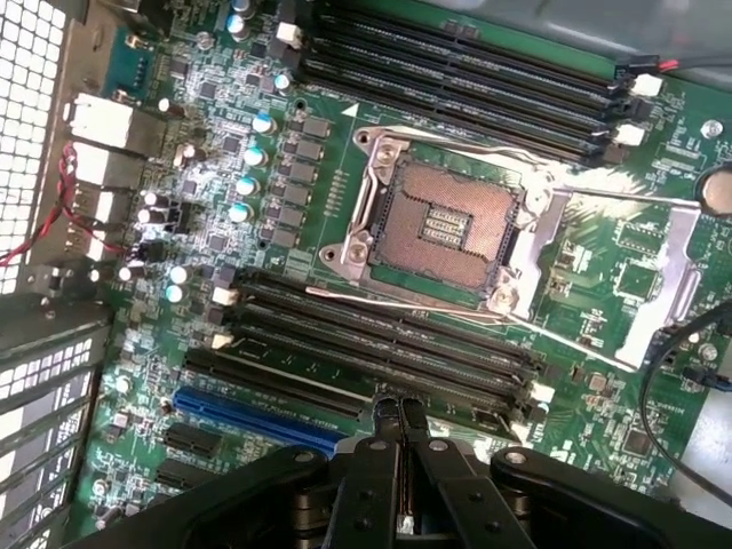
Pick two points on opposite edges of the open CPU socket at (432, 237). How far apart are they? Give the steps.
Actual size ≈ 7.4 cm
Edges: (420, 303), (451, 142)
Size in the image = √((451 − 420)² + (303 − 142)²) = 164 px
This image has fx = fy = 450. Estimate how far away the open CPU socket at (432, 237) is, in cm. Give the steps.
Distance from the camera = focal length × actual size ÷ size in the image = 450 × 7.4 ÷ 164 = 20.3 cm
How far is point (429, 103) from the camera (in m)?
0.198
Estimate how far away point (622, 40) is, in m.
0.182
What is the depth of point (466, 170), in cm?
20.4
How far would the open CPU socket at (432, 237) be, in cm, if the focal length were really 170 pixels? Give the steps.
Distance from the camera = focal length × actual size ÷ size in the image = 170 × 7.4 ÷ 164 = 7.7 cm
